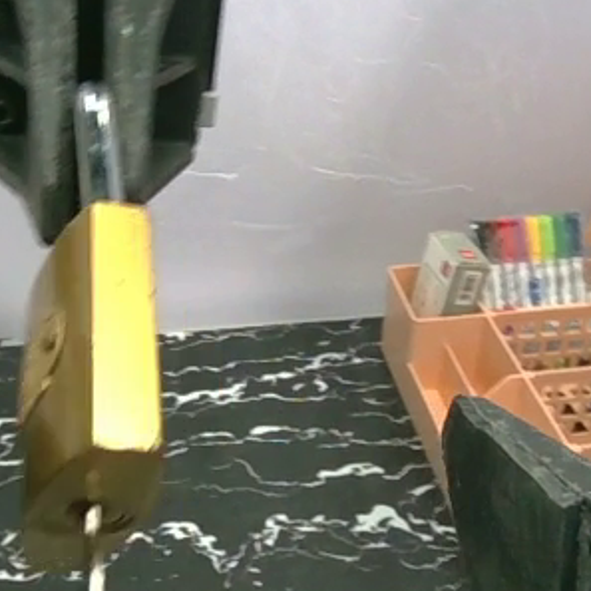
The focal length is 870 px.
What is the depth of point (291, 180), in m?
0.825
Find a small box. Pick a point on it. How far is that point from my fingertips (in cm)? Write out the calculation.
Where the fingertips would meet: pixel (202, 413), depth ≈ 14.9 cm
Small box: pixel (454, 263), depth ≈ 70.8 cm
Ahead = object depth − fingertip depth = 70.8 − 14.9 = 55.9 cm
Right of the fingertips ≈ 17.7 cm
Down from the fingertips ≈ -5.7 cm
Total distance = √(ahead² + right² + down²) = √(55.9² + 17.7² + (-5.7)²) = 58.9 cm
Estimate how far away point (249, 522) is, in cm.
65.1
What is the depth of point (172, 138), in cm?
22.3
